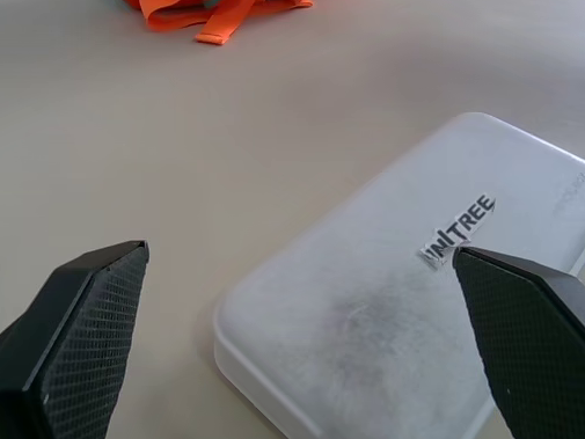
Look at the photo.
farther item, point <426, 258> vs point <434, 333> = point <426, 258>
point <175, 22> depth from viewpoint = 0.37m
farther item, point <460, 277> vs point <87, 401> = point <460, 277>
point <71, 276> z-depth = 0.07m
